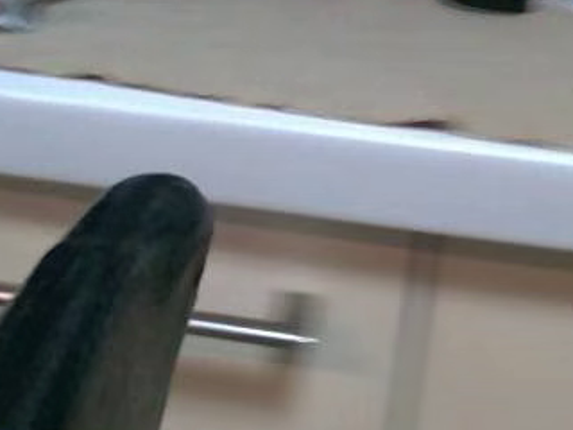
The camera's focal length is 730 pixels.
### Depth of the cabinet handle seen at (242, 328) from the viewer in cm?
30.0 cm

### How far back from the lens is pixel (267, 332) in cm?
30.0 cm

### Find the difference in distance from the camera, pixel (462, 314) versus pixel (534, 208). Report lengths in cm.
4.0 cm

